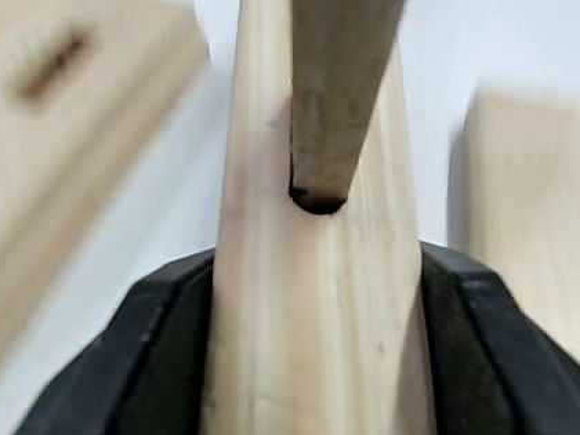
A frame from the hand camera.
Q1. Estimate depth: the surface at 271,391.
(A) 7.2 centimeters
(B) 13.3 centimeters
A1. (A) 7.2 centimeters

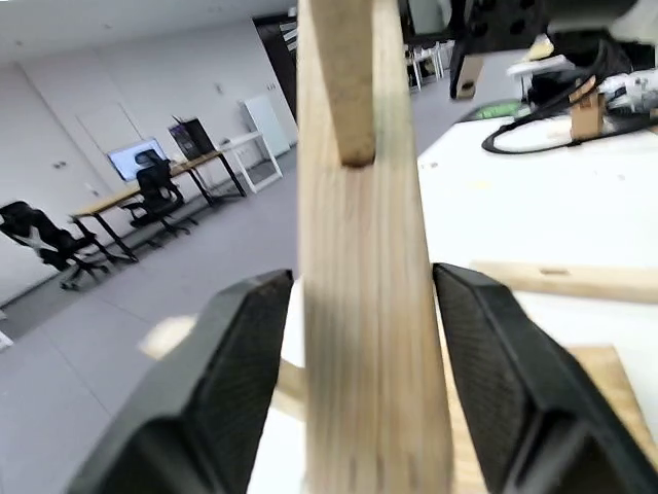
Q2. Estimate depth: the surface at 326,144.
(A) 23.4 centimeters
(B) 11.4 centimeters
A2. (B) 11.4 centimeters

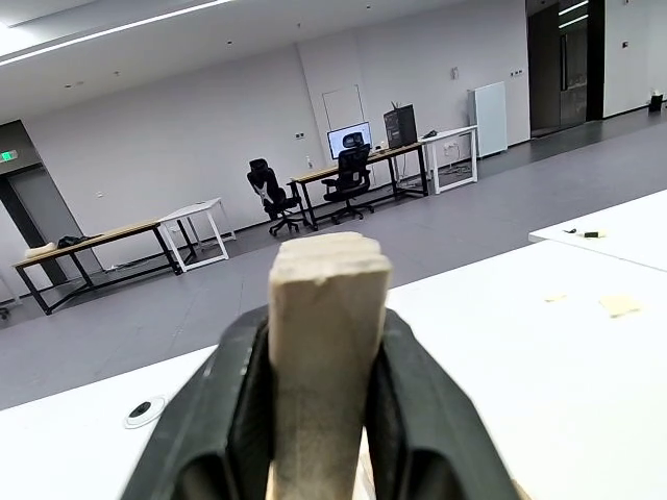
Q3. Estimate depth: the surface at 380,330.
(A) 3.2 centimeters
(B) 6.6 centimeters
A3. (B) 6.6 centimeters

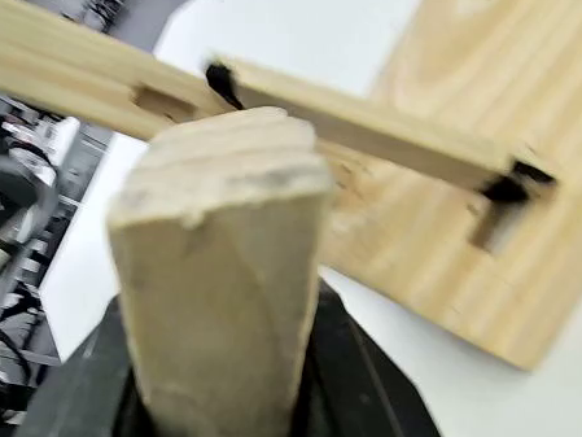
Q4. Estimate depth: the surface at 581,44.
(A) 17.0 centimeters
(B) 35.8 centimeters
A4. (A) 17.0 centimeters

